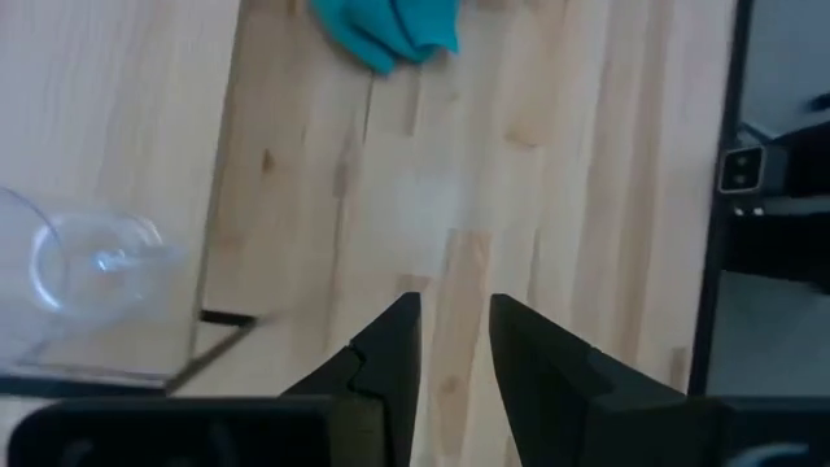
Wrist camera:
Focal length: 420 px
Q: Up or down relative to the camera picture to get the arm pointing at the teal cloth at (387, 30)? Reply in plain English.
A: Up from the camera's view.
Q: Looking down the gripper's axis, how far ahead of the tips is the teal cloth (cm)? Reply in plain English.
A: The teal cloth is 29.7 cm ahead.
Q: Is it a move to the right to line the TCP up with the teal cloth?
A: Nope
